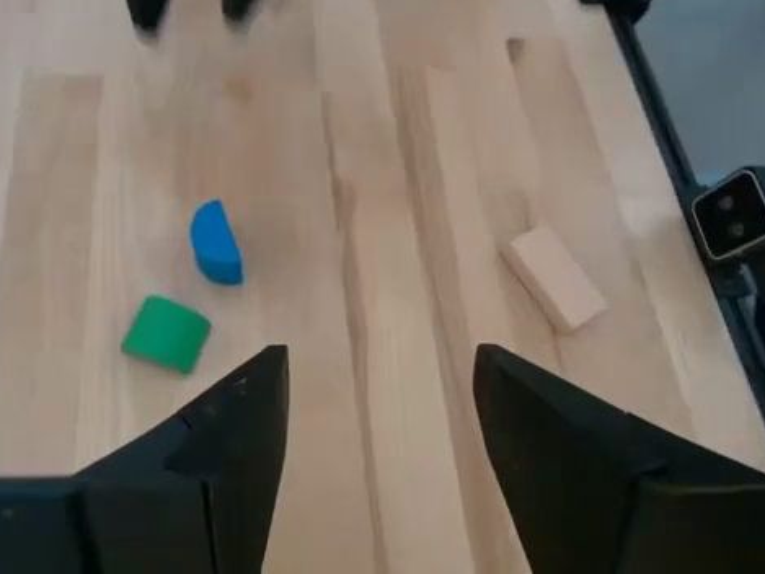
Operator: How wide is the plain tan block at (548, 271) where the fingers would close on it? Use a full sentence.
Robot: The real width of the plain tan block at (548, 271) is roughly 3.1 cm.
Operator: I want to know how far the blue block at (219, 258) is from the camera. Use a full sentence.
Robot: The blue block at (219, 258) appears at a camera distance of 26.5 cm.
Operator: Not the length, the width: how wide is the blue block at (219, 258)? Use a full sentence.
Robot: In reality, the blue block at (219, 258) is 2.0 cm wide.
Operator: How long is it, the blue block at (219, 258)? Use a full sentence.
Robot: The longest measurement of the blue block at (219, 258) is around 4.2 cm.
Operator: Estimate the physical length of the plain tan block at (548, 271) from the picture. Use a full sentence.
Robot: The object referred to as the plain tan block at (548, 271) is roughly 5.9 cm long.
